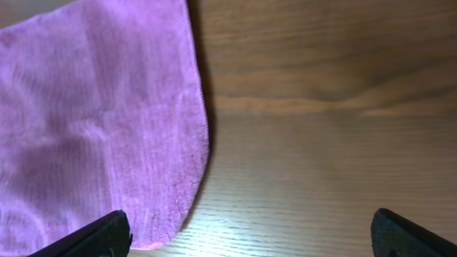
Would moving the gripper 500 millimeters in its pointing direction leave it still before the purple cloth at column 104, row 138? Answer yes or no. No
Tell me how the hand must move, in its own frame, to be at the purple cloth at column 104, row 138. Move 16 centimeters to the left, 5 centimeters down and 18 centimeters forward.
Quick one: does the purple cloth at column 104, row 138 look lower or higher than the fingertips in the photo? The purple cloth at column 104, row 138 is higher in the photo.
